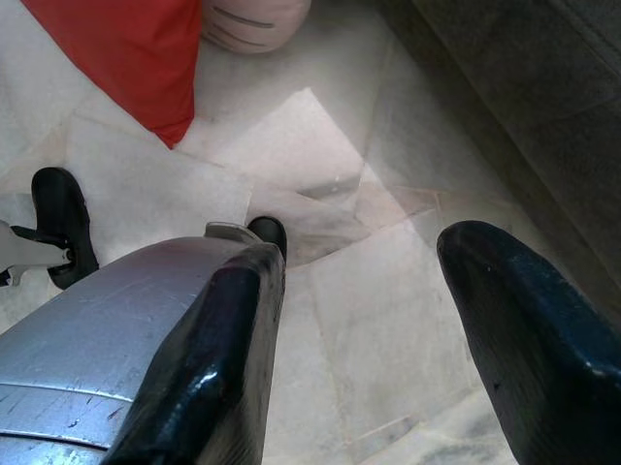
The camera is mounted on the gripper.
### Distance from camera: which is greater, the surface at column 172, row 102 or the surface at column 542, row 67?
The surface at column 172, row 102.

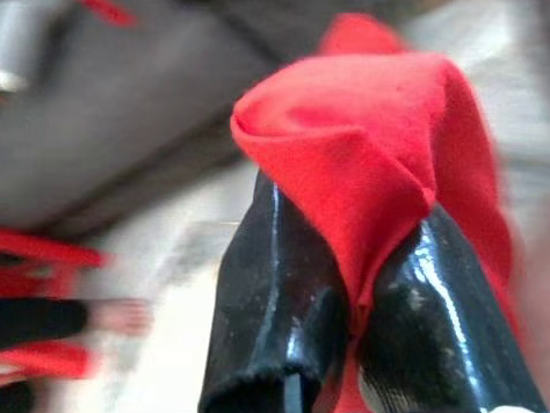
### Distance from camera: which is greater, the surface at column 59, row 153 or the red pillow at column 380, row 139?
The surface at column 59, row 153.

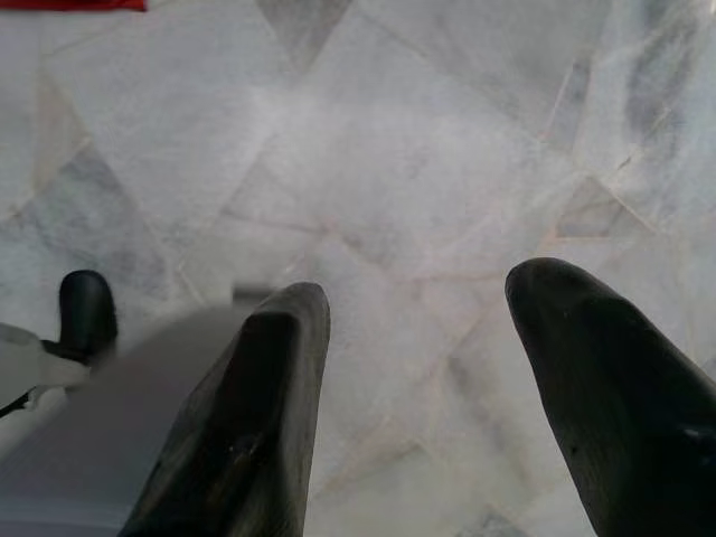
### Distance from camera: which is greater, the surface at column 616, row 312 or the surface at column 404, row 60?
The surface at column 404, row 60.

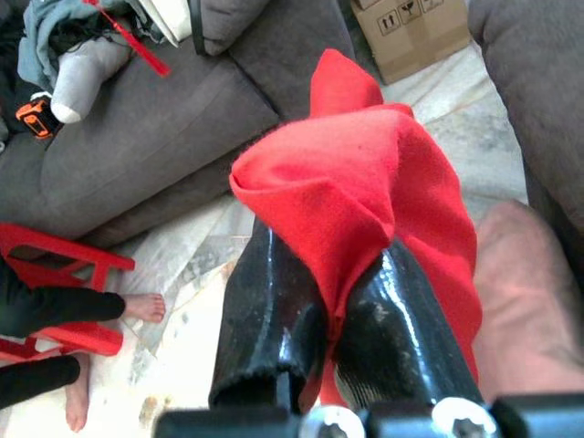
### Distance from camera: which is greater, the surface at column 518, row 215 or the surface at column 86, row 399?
The surface at column 86, row 399.

